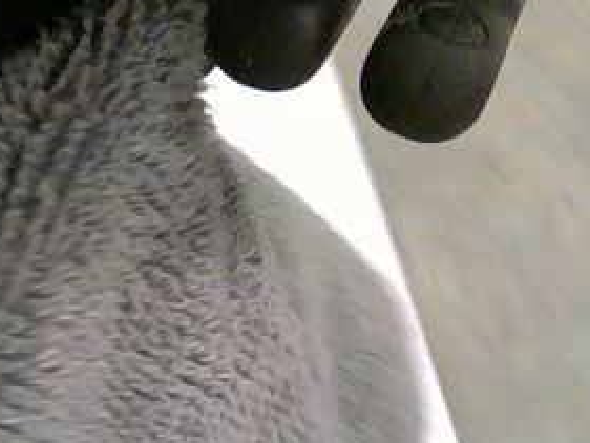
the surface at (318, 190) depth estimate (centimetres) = 60
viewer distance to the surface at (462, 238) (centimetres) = 72
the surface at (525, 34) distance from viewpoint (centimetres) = 75
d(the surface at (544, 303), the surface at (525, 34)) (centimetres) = 24
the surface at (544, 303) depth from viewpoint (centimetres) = 68
